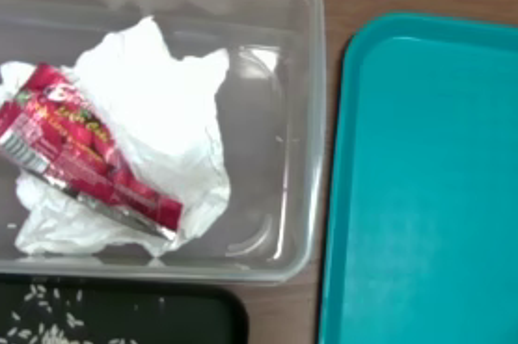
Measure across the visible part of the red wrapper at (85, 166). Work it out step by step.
Actual span ≈ 11.7 cm
Opposite edges: (15, 96), (149, 230)
Span in the image = sqrt((149 - 15)^2 + (230 - 96)^2) = 190 px
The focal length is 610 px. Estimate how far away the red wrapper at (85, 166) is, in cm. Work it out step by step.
Depth = focal length * actual span / span in the image = 610 * 11.7 / 190 = 37.6 cm
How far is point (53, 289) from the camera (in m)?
0.412
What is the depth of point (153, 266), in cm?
38.5
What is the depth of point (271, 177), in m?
0.444
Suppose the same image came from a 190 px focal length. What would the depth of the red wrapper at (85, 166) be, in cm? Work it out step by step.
Depth = focal length * actual span / span in the image = 190 * 11.7 / 190 = 11.7 cm
